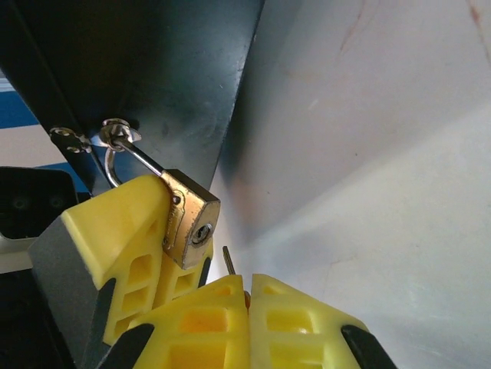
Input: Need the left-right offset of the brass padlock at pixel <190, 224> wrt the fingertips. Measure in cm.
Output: 2.1 centimeters to the left
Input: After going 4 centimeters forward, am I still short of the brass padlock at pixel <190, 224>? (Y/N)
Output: N
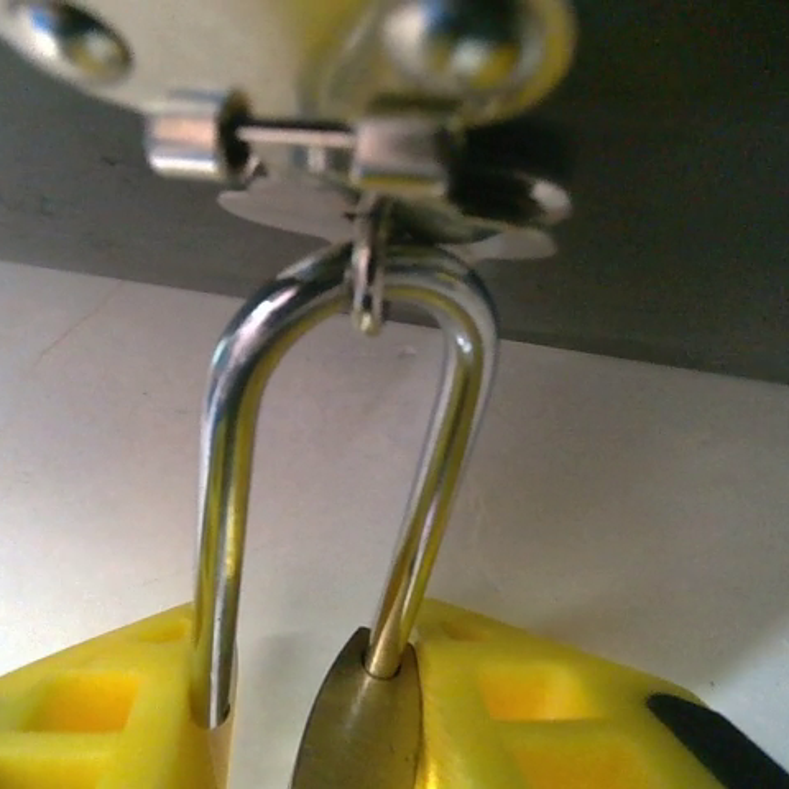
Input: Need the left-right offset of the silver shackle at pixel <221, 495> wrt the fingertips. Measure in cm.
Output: 0.9 centimeters to the left
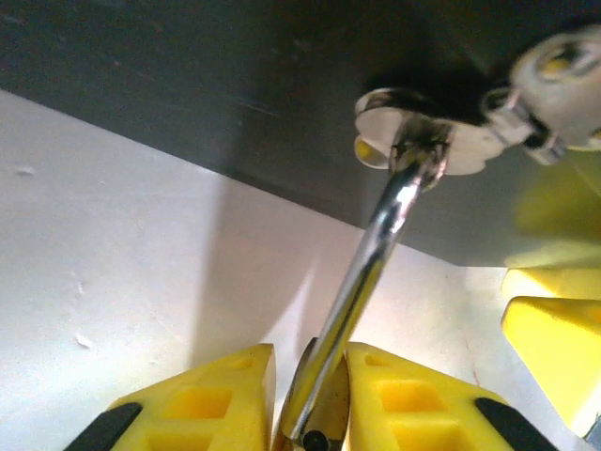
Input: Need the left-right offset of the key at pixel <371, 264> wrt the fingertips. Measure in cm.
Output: 1.0 centimeters to the right
